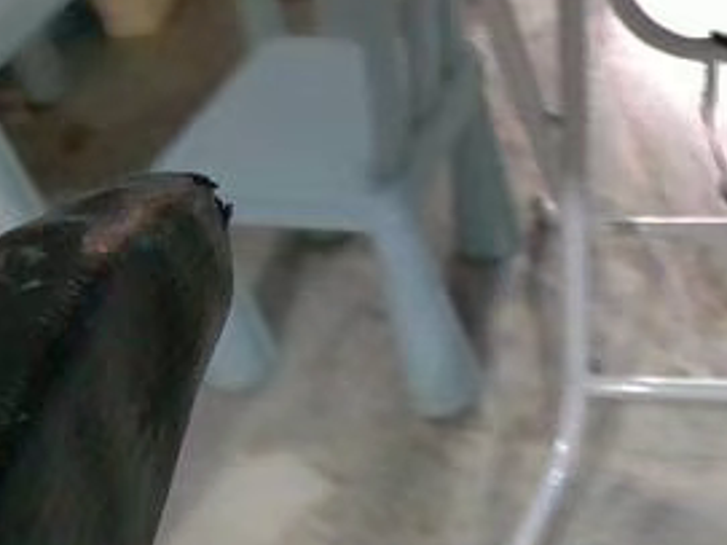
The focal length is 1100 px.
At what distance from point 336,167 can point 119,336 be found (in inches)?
36.50

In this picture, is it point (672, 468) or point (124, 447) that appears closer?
point (124, 447)

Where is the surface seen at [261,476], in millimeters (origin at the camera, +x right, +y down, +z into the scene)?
(-94, 194, 1097)

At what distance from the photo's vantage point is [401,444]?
3.559 ft

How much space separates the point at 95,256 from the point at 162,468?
0.068ft

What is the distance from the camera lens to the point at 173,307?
0.292 feet

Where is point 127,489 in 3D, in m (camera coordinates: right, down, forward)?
(-0.016, 0.015, 0.082)

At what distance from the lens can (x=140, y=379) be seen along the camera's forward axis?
8.2 cm

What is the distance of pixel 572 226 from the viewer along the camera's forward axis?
0.89 m

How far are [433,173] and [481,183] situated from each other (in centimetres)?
18.6

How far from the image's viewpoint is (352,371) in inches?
46.12

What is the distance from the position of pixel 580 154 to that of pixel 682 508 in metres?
0.33

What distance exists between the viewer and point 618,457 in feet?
3.31

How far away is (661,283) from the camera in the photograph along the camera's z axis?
1163 mm

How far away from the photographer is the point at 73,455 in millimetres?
72

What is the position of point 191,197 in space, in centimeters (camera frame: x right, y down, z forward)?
(-1.4, -0.6, 9.3)

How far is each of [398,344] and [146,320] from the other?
992 mm

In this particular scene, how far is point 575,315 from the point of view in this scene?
909mm

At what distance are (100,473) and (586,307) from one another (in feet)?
2.82
